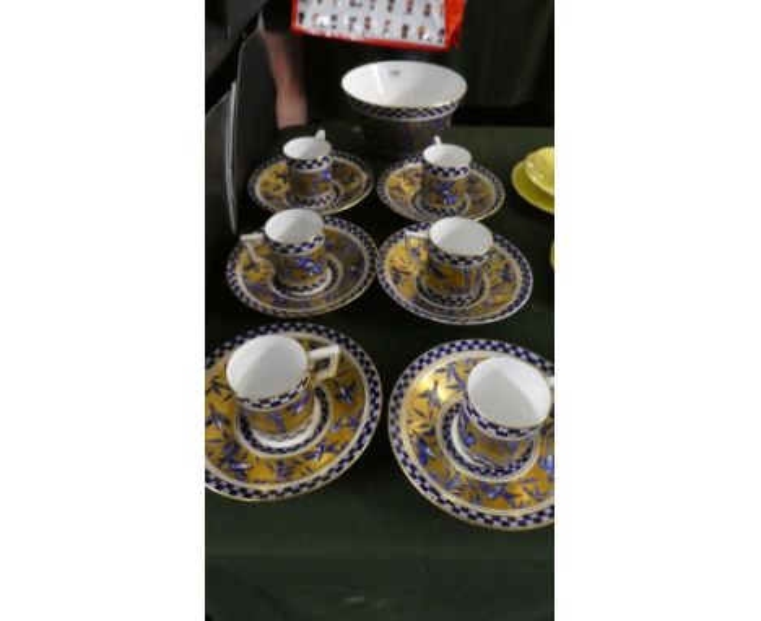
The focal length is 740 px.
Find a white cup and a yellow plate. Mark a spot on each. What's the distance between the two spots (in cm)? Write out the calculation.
White cup: pixel (278, 381), depth ≈ 55.6 cm
Yellow plate: pixel (530, 191), depth ≈ 75.7 cm
Difference across the image ≈ 29.0 cm
Depth difference = 75.7 − 55.6 = 20.1 cm
Total distance = √(difference across the image² + depth difference²) = √(29.0² + 20.1²) = 35.3 cm
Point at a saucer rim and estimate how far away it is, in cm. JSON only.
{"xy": [412, 465], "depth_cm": 51.7}
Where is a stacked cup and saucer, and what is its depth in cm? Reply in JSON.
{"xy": [478, 433], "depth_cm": 51.2}
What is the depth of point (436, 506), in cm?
50.0
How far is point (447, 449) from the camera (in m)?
0.534
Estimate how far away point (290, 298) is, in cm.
64.2
